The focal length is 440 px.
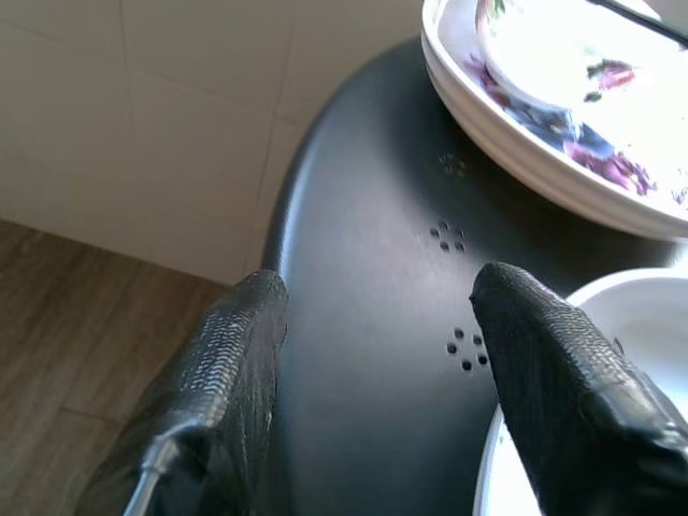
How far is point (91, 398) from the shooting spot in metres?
0.691

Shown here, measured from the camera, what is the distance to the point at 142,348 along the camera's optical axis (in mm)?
766

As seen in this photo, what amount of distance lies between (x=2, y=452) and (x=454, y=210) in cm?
74.8

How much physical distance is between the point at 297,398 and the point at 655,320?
13.0cm

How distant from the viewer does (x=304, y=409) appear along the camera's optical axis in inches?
4.70

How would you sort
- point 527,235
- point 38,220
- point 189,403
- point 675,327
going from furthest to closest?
point 38,220 > point 527,235 > point 675,327 > point 189,403

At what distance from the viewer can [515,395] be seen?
7.9 cm

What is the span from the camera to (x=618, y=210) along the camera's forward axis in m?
0.161

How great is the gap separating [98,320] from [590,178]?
829mm

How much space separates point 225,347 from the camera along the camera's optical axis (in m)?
0.068

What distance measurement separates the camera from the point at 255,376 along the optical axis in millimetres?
72

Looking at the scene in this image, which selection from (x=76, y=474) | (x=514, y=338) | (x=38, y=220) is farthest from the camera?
(x=38, y=220)

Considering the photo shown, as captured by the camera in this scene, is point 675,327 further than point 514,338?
Yes

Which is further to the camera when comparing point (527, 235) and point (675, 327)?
point (527, 235)

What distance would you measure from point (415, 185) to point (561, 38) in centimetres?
13.3

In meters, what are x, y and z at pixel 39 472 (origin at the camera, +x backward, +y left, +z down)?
(-0.616, 0.433, 0.312)

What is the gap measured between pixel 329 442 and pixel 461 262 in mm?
91

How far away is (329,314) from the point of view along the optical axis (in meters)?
0.141

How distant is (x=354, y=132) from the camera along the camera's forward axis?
20.6cm

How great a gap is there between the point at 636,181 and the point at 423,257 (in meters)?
0.144

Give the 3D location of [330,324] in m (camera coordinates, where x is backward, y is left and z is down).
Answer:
(-0.139, 0.004, 0.023)

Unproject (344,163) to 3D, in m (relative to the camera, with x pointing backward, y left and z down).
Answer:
(-0.191, 0.000, -0.039)

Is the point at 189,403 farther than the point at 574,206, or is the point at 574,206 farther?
the point at 574,206
